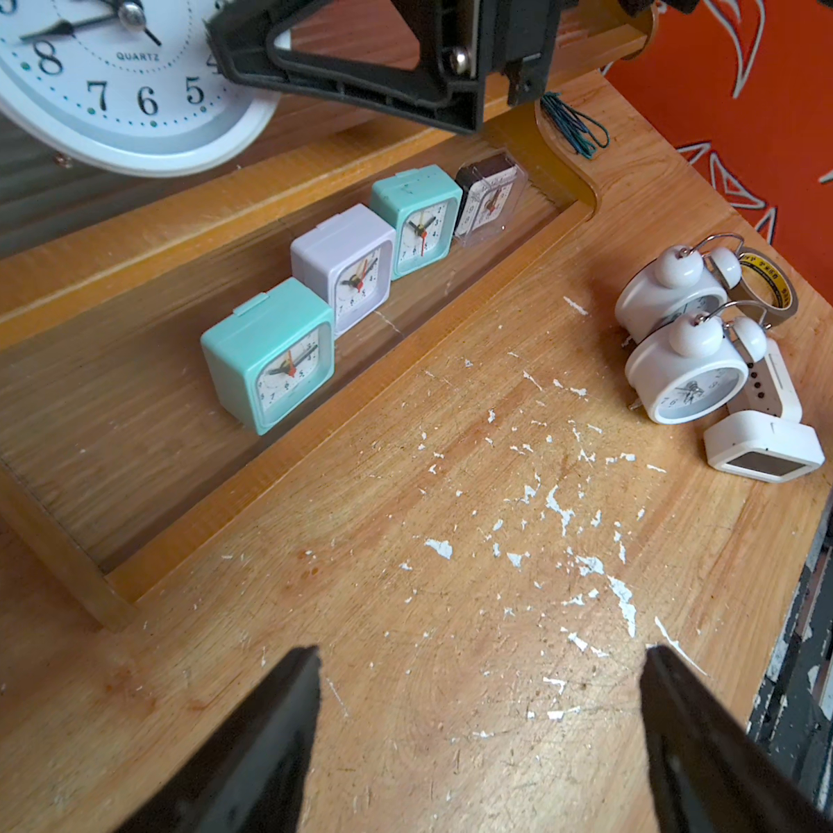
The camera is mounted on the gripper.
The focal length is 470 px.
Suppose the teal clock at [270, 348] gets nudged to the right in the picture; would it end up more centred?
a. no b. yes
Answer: b
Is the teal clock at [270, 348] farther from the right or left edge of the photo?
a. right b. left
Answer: a
